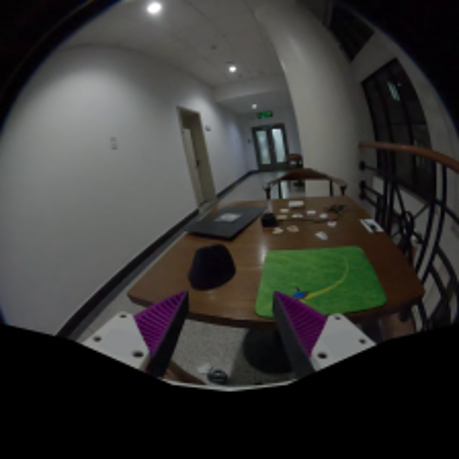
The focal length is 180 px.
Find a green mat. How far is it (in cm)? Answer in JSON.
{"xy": [328, 277], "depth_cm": 31.5}
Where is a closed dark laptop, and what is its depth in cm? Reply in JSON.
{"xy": [226, 218], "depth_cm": 71.0}
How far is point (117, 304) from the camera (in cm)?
141.0
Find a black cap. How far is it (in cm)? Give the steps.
Position in the image: (210, 265)
Opposite edges: (191, 267), (234, 267)
Apparent size = 234 - 191 = 43 px
Real size ~ 9.4 cm
Depth = focal length * real size / apparent size = 180 * 9.4 / 43 = 39.3 cm
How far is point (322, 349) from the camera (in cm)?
6.5
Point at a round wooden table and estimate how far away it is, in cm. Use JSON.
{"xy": [257, 251], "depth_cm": 47.0}
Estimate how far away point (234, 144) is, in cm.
532.0
